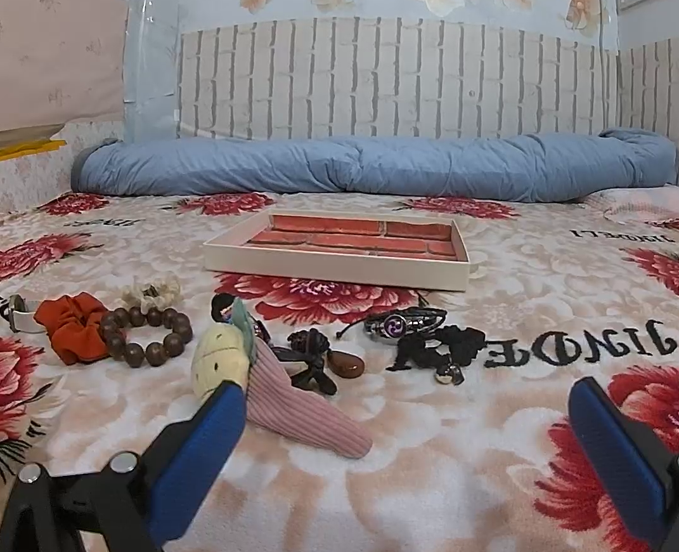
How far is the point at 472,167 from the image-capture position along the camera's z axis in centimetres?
98.1

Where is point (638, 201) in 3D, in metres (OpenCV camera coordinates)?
(0.794, -0.201, 0.810)

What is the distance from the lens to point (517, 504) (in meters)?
0.150

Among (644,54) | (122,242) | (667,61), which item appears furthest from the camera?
(644,54)

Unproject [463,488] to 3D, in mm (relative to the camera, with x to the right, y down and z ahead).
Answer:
(58, 107, 167)

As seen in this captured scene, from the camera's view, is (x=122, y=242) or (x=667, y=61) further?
(x=667, y=61)

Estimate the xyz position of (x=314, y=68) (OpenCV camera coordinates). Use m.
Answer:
(-0.121, -0.772, 1.327)

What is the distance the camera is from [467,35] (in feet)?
3.978

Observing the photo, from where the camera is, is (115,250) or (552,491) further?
(115,250)

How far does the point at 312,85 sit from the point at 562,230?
106.8cm

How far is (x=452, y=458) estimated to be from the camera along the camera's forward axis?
18.9 centimetres

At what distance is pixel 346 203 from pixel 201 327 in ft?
2.016

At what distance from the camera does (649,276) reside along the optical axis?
429mm

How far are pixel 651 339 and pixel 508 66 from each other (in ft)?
4.358

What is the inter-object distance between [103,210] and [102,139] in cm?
50.6

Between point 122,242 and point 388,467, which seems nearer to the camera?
point 388,467

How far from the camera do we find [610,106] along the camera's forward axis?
47.77 inches

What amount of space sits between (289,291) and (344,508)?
0.299m

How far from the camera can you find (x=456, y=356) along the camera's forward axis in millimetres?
281

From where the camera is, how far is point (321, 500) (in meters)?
0.165

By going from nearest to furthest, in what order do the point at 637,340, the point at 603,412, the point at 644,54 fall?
the point at 603,412
the point at 637,340
the point at 644,54

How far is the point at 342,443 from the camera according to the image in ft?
0.630

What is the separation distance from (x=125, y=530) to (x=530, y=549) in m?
0.157
